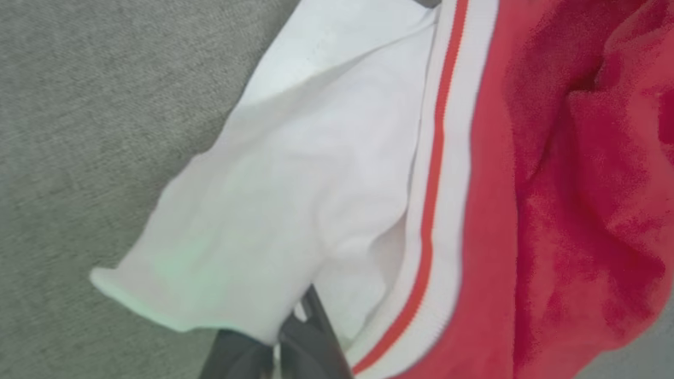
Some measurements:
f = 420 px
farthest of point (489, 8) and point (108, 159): point (489, 8)
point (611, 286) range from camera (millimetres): 150
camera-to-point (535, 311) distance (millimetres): 156
